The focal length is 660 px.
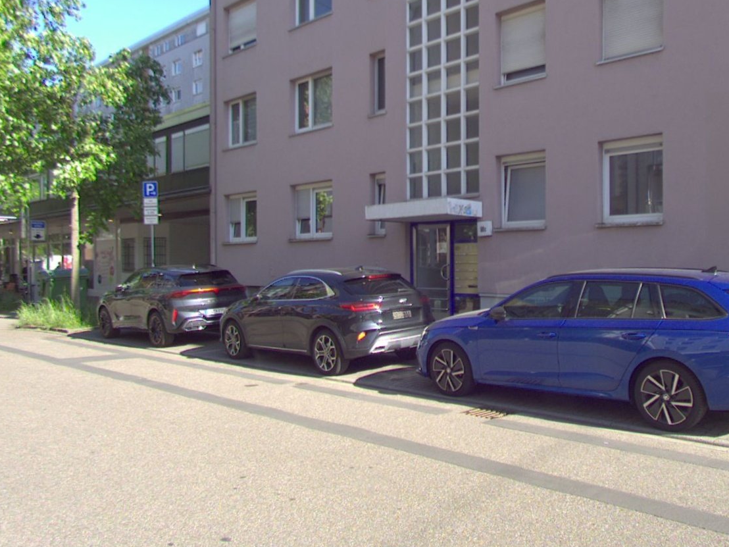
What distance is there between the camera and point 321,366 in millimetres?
9733

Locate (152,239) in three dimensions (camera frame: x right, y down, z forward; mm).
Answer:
(-9043, -1444, 29602)

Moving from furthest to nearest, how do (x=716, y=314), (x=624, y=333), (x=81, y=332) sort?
1. (x=81, y=332)
2. (x=624, y=333)
3. (x=716, y=314)

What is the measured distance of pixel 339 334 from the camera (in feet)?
30.9

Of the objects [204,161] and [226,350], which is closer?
[226,350]

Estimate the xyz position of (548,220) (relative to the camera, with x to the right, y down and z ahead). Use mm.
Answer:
(3371, -947, 11713)

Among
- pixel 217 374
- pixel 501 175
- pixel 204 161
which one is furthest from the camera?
pixel 204 161

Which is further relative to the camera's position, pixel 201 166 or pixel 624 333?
pixel 201 166

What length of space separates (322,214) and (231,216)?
290 centimetres

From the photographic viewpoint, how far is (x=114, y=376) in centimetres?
1007

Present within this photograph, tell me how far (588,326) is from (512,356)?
986mm

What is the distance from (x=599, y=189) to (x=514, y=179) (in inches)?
86.5

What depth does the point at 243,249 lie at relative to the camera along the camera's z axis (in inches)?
766

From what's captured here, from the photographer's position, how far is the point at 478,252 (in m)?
12.9

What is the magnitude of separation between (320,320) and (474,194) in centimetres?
506

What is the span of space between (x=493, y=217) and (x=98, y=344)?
909 cm

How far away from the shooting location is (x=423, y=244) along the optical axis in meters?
15.0

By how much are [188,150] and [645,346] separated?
76.0 ft

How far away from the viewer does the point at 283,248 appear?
705 inches

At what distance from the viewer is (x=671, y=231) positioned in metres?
9.98

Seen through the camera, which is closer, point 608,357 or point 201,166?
point 608,357

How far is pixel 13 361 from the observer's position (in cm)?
1223

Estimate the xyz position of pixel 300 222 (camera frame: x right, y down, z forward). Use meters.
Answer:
(-1.68, -1.36, 17.95)
